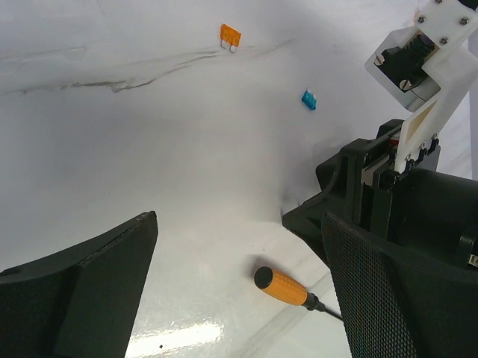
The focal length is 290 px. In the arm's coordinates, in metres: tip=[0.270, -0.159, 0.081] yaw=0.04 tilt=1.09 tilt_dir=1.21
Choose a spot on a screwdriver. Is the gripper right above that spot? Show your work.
Screwdriver: pixel (284, 286)
Going straight down, the gripper lands at: (166, 211)
Error right in the picture ≈ 0.096 m
Error up in the picture ≈ -0.064 m
Picture right, in the arm's axes = (cos(yaw), sin(yaw)) = (cos(0.04), sin(0.04)) = (0.999, 0.040)
Picture up, in the arm's axes = (-sin(yaw), cos(yaw)) = (-0.040, 0.999)
Move = error right × picture right + error up × picture up = 0.096 × (0.999, 0.040) + (-0.064) × (-0.040, 0.999) = (0.098, -0.060) m
Goal = tip + move = (0.270, -0.159) + (0.098, -0.060) = (0.368, -0.219) m
Length of the move = √(0.098² + (-0.060)²) = 0.115 m
Lined up (within 0.02 m)? 0.115 ≥ 0.02, so no
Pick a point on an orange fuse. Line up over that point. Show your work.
Orange fuse: pixel (230, 36)
Going straight down, the gripper lands at: (166, 211)
Error right in the picture ≈ 0.053 m
Error up in the picture ≈ 0.149 m
Picture right, in the arm's axes = (cos(yaw), sin(yaw)) = (cos(0.04), sin(0.04)) = (0.999, 0.040)
Picture up, in the arm's axes = (-sin(yaw), cos(yaw)) = (-0.040, 0.999)
Move = error right × picture right + error up × picture up = 0.053 × (0.999, 0.040) + 0.149 × (-0.040, 0.999) = (0.047, 0.151) m
Goal = tip + move = (0.270, -0.159) + (0.047, 0.151) = (0.317, -0.008) m
Length of the move = √(0.047² + 0.151²) = 0.158 m
Lined up to begin with (within 0.02 m)? 0.158 ≥ 0.02, so no
